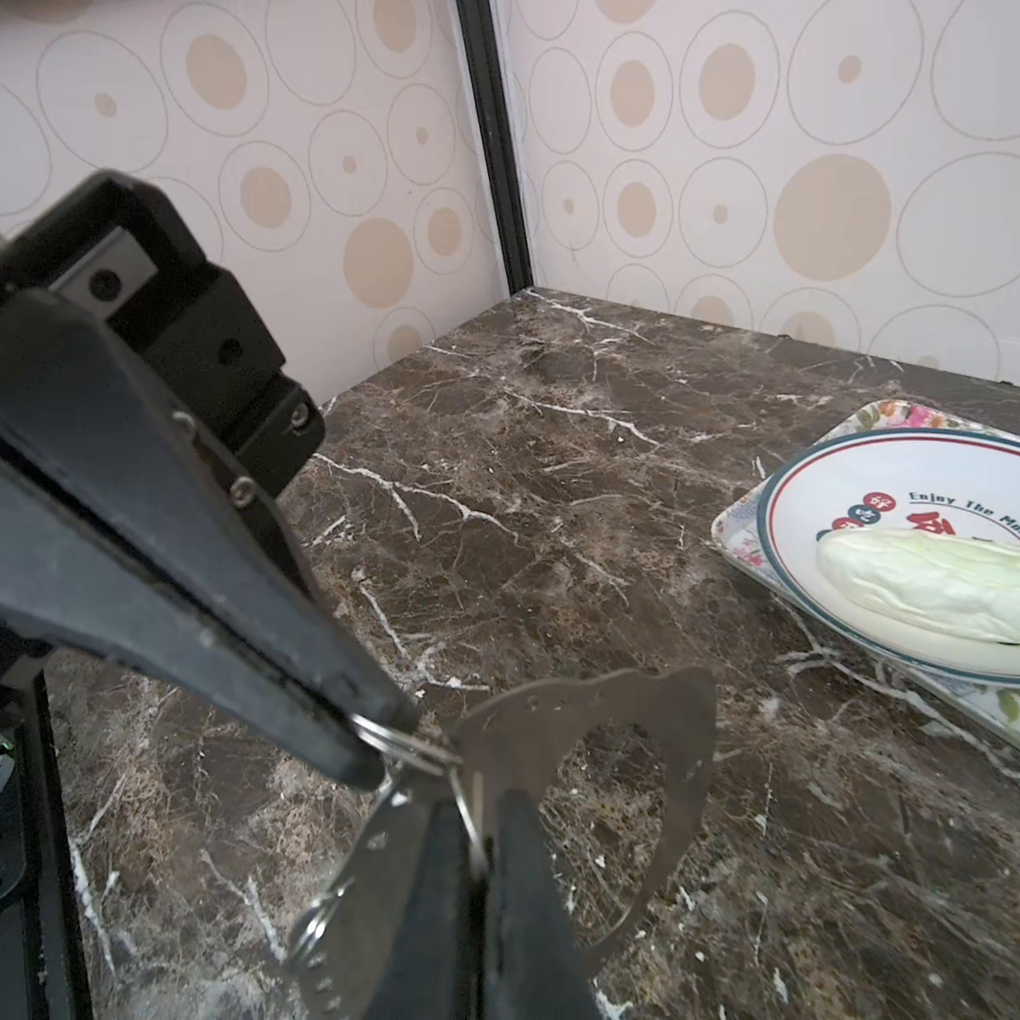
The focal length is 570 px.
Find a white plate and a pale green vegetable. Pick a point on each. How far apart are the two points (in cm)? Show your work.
White plate: at (957, 483), depth ≈ 37.4 cm
Pale green vegetable: at (957, 586), depth ≈ 28.2 cm
Gap across the image ≈ 9.2 cm
Depth gap = 37.4 - 28.2 = 9.2 cm
Straight-line distance = sqrt(gap across the image^2 + depth gap^2) = sqrt(9.2^2 + 9.2^2) = 13.0 cm
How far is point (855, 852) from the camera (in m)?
0.253
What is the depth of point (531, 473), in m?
0.507
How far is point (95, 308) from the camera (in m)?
0.111
